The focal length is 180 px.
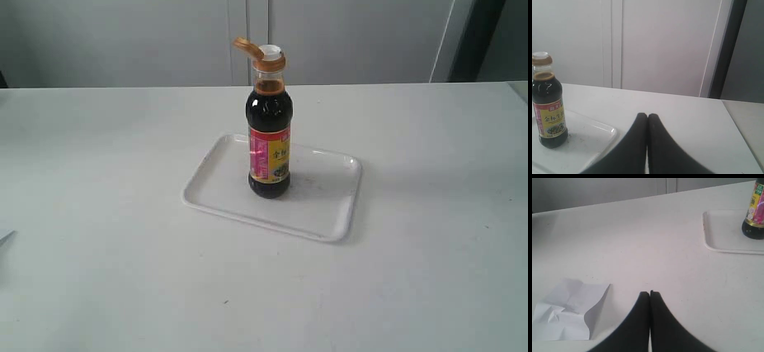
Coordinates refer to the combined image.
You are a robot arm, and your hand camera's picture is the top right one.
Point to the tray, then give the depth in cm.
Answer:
(593, 140), 48.1 cm

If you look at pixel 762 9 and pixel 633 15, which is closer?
pixel 762 9

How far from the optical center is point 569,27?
1.141m

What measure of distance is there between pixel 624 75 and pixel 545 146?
0.827m

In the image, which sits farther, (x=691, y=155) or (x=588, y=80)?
(x=588, y=80)

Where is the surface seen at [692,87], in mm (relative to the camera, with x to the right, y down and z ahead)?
(306, 56, 1210)

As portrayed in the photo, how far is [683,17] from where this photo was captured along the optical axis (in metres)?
1.043

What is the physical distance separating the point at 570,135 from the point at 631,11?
32.10 inches

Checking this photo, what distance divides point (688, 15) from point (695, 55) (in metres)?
0.244

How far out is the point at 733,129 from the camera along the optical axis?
0.567 m

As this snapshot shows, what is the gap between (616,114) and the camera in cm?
59.1

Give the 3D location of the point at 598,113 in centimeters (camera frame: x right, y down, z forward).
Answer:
(-16.4, 11.0, 59.5)

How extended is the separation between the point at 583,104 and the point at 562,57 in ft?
2.412

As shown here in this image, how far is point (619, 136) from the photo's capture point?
0.503 meters

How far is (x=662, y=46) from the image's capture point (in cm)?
112.2

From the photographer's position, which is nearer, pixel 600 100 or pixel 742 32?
pixel 600 100

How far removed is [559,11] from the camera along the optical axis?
1.109m

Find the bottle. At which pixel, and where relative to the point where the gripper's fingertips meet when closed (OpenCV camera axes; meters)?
(548, 101), offset (-0.216, 0.017, 0.277)

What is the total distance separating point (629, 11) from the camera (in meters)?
1.075
